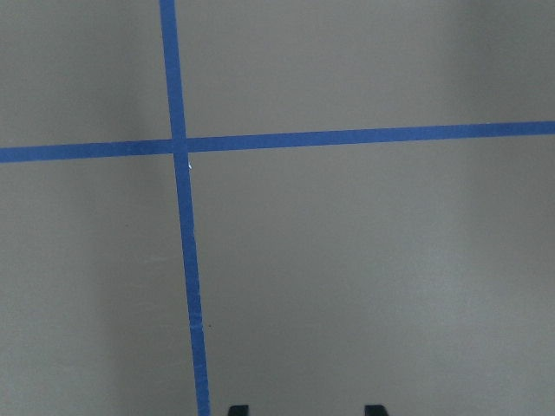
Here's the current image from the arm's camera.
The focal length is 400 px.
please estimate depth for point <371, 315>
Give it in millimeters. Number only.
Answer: 323
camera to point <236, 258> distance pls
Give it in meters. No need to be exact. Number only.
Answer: 0.31
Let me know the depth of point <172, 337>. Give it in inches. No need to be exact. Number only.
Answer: 12
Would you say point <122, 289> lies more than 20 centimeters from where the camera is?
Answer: yes
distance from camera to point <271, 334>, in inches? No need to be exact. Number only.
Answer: 13
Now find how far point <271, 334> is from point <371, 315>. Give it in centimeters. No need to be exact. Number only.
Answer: 8
